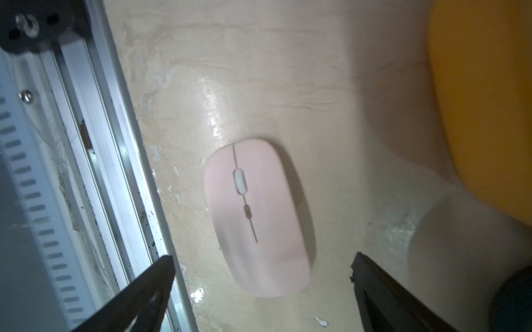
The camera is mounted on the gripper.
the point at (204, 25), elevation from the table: 0.000 m
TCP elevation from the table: 0.049 m
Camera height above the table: 0.135 m
